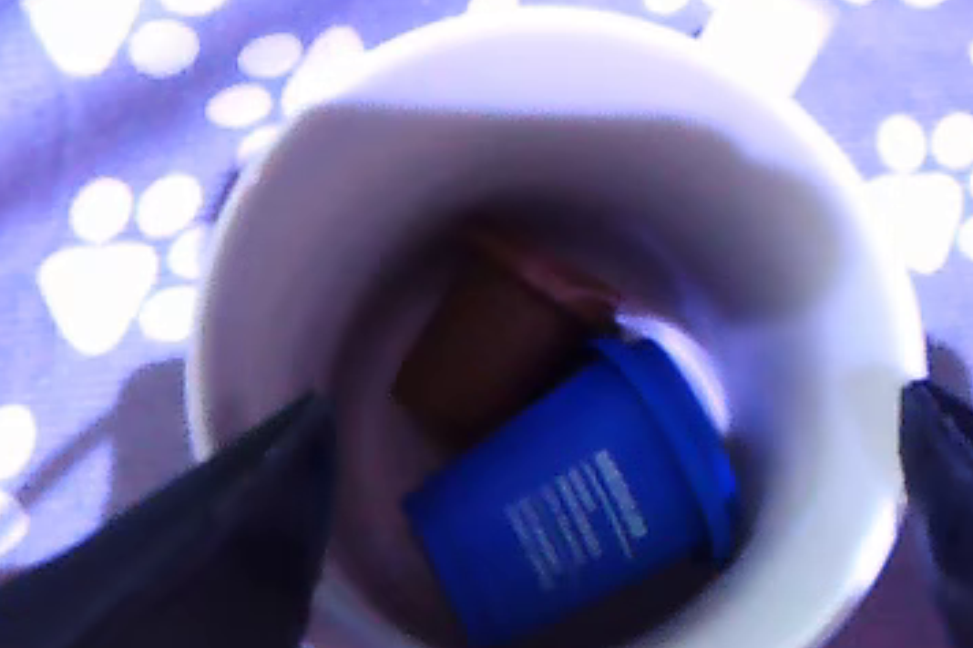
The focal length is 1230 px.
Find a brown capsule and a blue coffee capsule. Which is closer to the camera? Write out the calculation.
Brown capsule: pixel (487, 348), depth ≈ 19.1 cm
Blue coffee capsule: pixel (578, 526), depth ≈ 16.6 cm
Depths: 16.6 < 19.1
Closer to the camera: blue coffee capsule
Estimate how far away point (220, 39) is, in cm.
21.1
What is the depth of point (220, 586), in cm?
9.8
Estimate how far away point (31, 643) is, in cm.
8.1
